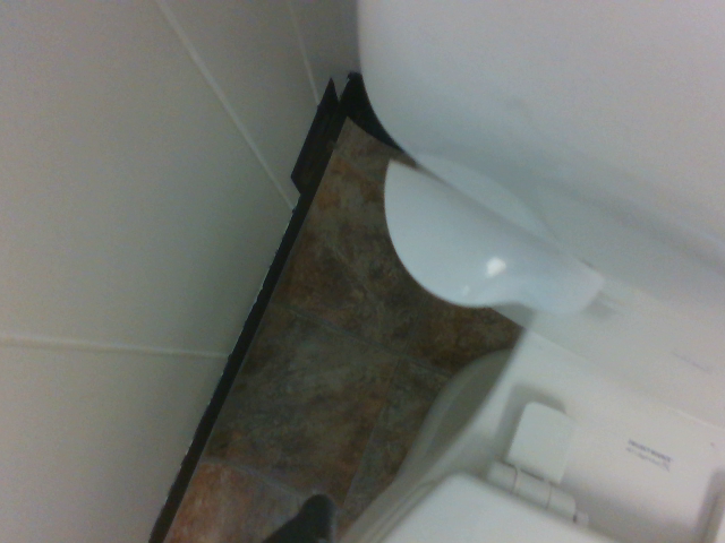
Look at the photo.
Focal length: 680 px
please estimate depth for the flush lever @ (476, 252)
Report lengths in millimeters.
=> I'd say 203 mm.
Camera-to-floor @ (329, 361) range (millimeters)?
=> The floor @ (329, 361) sits about 881 mm away.
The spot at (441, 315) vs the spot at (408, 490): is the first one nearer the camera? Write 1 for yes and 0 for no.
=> 0
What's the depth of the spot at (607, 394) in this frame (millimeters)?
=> Approximately 487 mm.
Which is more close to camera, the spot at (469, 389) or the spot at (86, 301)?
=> Pretty sure it's the spot at (86, 301).
